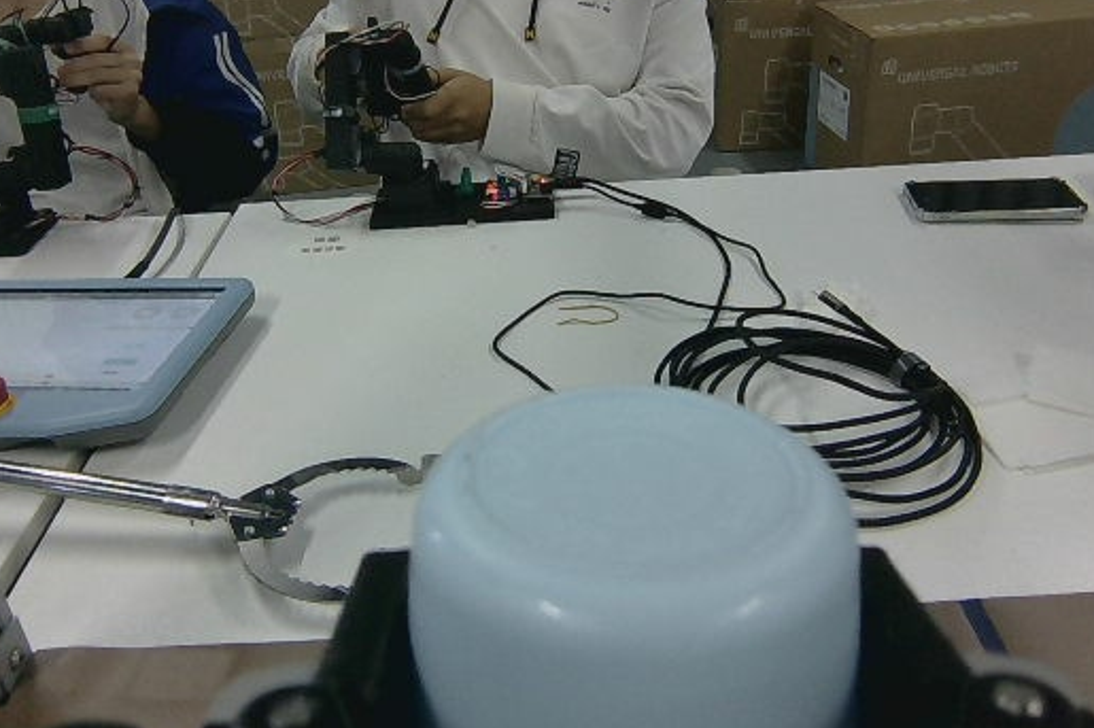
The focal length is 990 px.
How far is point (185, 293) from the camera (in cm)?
87.6
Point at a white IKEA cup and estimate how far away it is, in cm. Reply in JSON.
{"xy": [636, 555], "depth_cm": 11.2}
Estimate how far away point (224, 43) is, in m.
1.451
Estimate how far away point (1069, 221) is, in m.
0.978
